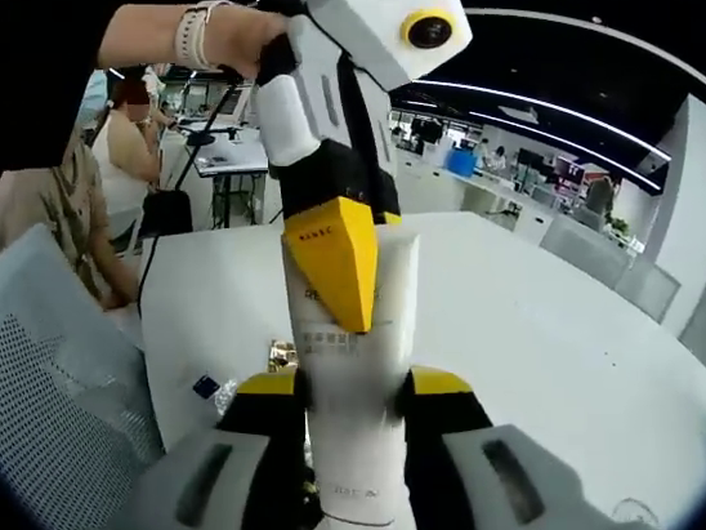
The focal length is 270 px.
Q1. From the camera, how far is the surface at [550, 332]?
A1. 15 in.

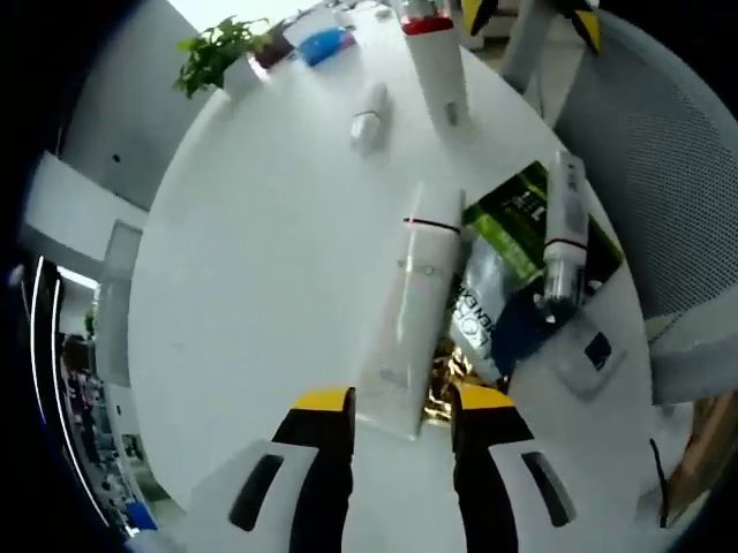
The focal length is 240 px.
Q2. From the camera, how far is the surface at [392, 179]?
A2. 9 in.

